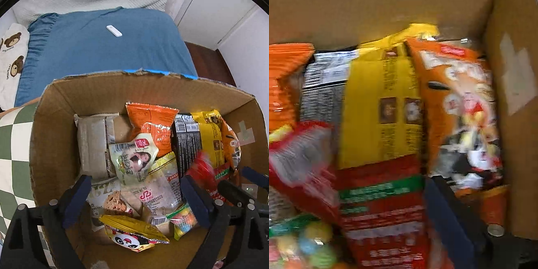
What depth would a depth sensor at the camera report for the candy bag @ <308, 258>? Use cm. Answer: 15.3
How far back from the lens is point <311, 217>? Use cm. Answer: 15.4
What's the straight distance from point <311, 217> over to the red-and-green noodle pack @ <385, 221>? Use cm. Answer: 5.0
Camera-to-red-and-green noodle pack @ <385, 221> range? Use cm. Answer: 14.9
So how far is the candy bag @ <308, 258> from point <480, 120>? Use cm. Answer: 14.7
